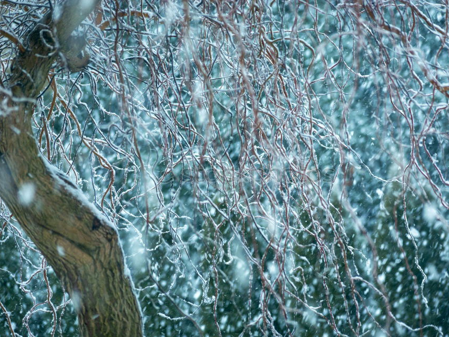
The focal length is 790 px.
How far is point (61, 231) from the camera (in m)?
2.210
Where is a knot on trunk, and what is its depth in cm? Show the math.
Location: (74, 53)
Edges: (72, 71), (77, 34)
Span in pixels = √((77 - 72)² + (71 - 34)²) = 37 px
Physical span ≈ 11.0 cm
Distance = focal length × physical span / span in pixels = 790 × 11.0 / 37 = 234.9 cm
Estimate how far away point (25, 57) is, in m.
2.235
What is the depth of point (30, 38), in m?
2.235
